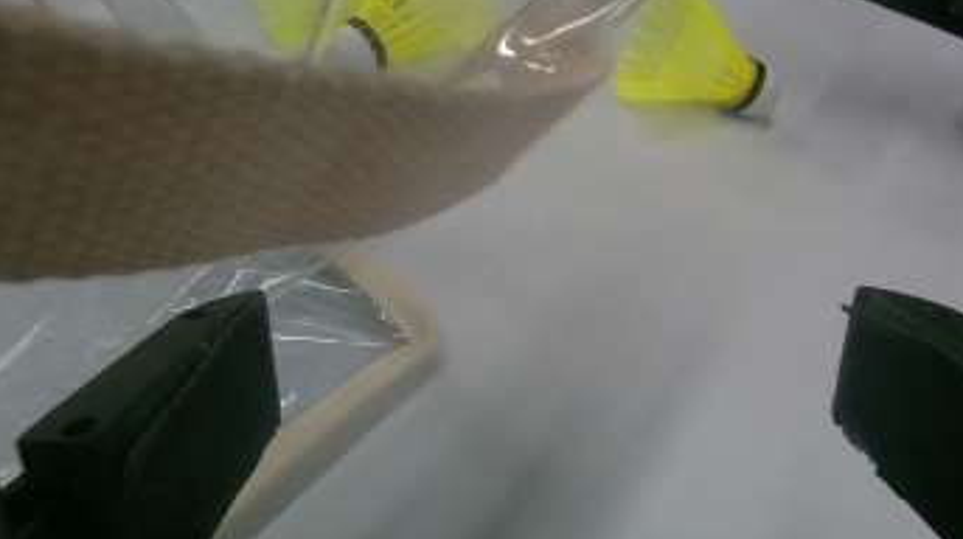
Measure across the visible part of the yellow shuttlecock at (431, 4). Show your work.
Physical size ≈ 6.2 cm
Endpoints: (355, 4), (492, 4)
Size in pixels = 492 − 355 = 137 px
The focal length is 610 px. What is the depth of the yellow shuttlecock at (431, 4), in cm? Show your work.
Depth = focal length × physical size ÷ size in pixels = 610 × 6.2 ÷ 137 = 27.6 cm
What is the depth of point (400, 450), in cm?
16.1
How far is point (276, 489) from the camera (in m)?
0.143
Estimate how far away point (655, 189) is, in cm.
26.3
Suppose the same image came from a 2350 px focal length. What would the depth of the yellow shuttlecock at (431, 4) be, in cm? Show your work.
Depth = focal length × physical size ÷ size in pixels = 2350 × 6.2 ÷ 137 = 106.4 cm
